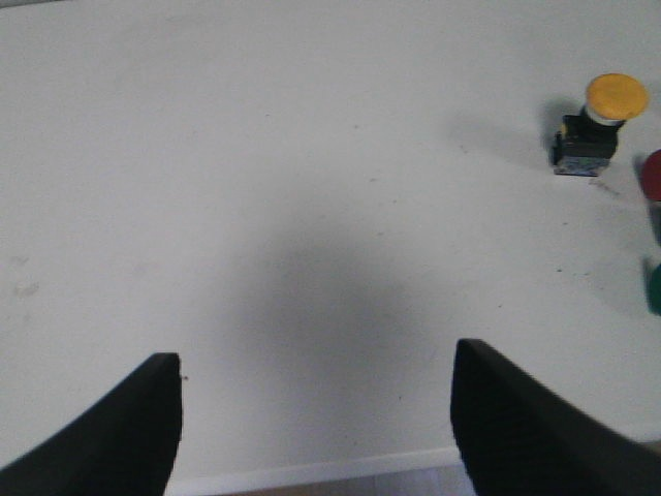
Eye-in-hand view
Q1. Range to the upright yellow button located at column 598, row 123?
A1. Looks like 33.8cm.

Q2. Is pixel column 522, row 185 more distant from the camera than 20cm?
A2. yes

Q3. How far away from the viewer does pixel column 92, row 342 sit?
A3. Looks like 34.5cm.

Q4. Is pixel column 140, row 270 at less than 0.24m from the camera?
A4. no

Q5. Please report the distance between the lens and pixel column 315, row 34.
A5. Close to 46.1cm.

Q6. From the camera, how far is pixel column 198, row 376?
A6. 32.9cm from the camera.

